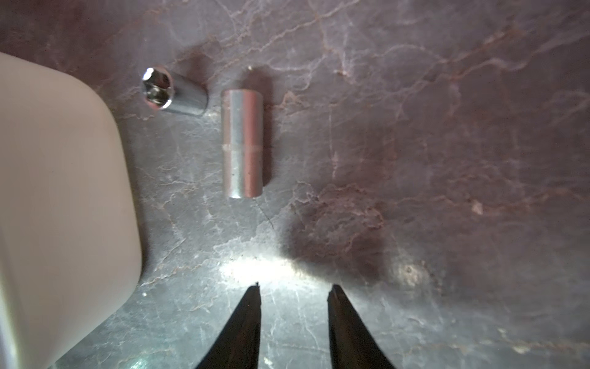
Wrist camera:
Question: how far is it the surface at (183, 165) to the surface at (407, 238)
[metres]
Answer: It's about 0.128 metres.

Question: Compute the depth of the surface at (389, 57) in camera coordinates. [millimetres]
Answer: About 91 millimetres from the camera.

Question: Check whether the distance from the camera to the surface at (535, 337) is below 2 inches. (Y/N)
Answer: N

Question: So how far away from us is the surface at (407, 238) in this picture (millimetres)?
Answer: Roughly 100 millimetres from the viewpoint.

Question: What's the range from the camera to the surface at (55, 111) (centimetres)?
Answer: Its depth is about 9.4 centimetres.

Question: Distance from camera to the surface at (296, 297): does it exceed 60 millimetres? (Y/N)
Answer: Y

